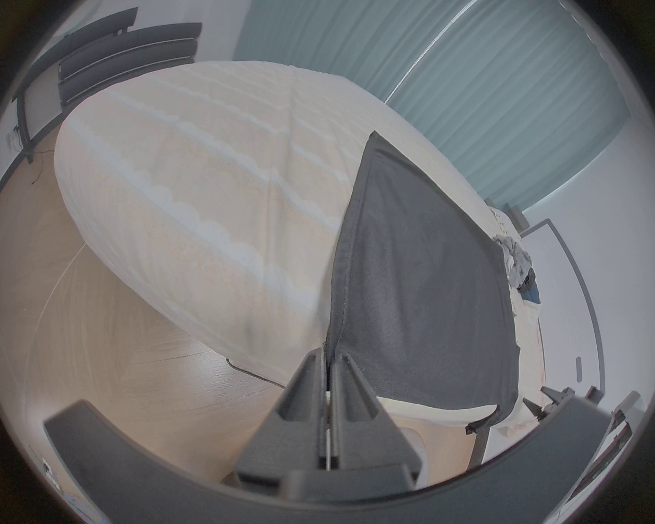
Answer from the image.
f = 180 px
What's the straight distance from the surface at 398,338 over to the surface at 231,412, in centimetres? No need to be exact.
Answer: 48 centimeters.
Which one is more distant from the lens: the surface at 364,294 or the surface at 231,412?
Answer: The surface at 231,412.
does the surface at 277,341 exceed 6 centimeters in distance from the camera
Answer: Yes.
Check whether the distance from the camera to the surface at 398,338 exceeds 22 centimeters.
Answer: No.
